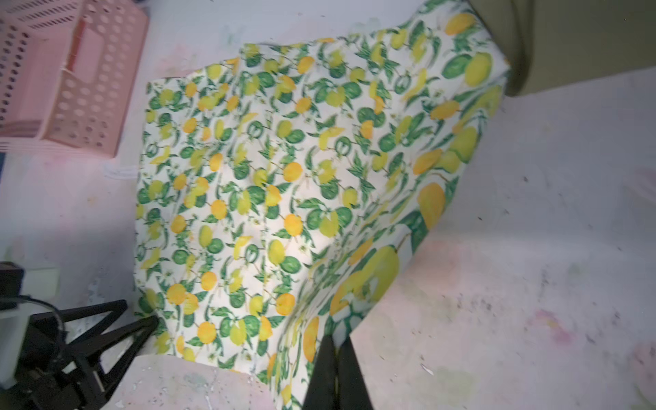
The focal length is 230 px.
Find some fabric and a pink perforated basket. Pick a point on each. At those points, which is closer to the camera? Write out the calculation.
Fabric: at (308, 146), depth ≈ 25.4 cm
Pink perforated basket: at (71, 44), depth ≈ 29.5 cm
Depths: 25.4 < 29.5
Answer: fabric
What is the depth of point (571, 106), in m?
0.20
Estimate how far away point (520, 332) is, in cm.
18.9
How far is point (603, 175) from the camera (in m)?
0.19
